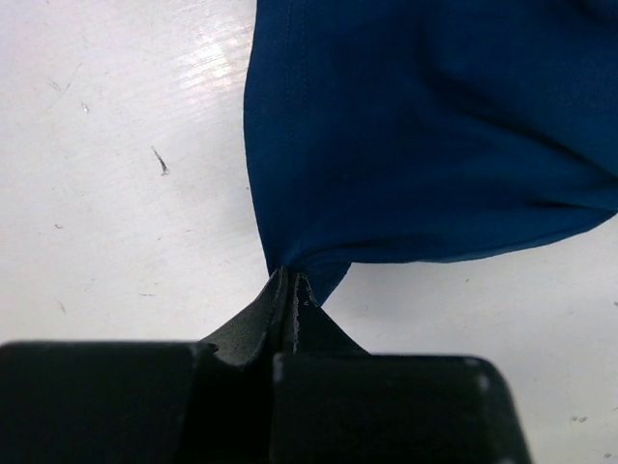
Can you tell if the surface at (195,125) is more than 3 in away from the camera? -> Yep.
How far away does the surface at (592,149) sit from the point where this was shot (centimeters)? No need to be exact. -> The range from the camera to the surface at (592,149) is 16 cm.
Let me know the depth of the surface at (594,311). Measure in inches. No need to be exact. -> Looking through the camera, the surface at (594,311) is about 8 in away.
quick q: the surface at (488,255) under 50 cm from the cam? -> Yep.
